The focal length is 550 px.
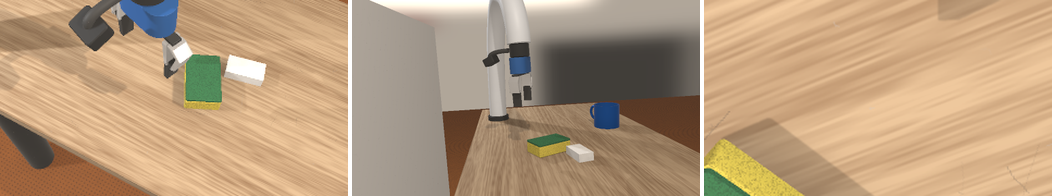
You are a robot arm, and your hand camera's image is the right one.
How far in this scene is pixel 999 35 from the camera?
0.839 feet

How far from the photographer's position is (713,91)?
26.3cm

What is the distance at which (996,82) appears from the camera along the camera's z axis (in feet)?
0.868

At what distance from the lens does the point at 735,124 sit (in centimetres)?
27.0

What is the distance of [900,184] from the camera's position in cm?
28.5

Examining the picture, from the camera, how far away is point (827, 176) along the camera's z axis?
28.2cm

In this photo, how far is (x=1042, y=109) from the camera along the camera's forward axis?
0.270m
